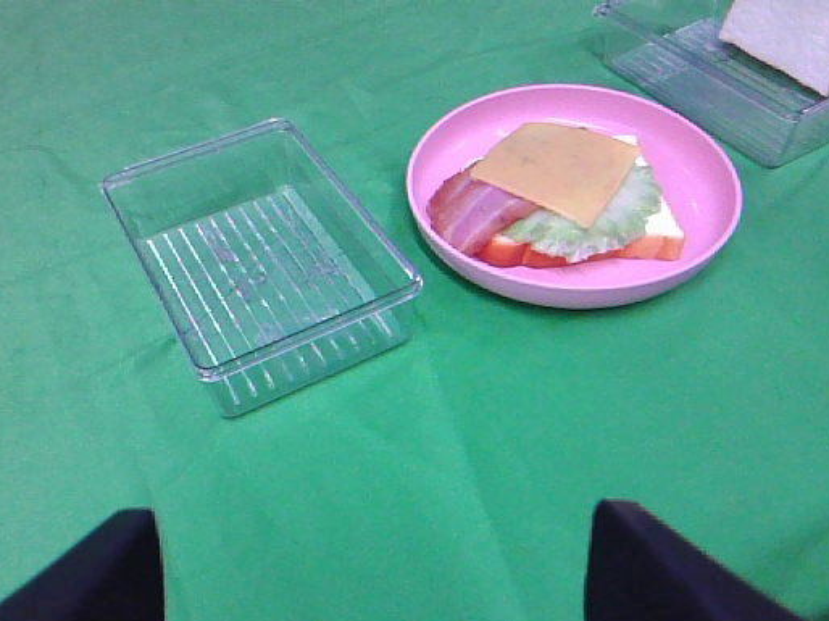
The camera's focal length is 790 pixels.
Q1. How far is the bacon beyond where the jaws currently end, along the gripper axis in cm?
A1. 40.1 cm

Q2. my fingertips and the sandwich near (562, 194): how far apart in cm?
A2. 42.1 cm

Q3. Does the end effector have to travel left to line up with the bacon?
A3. no

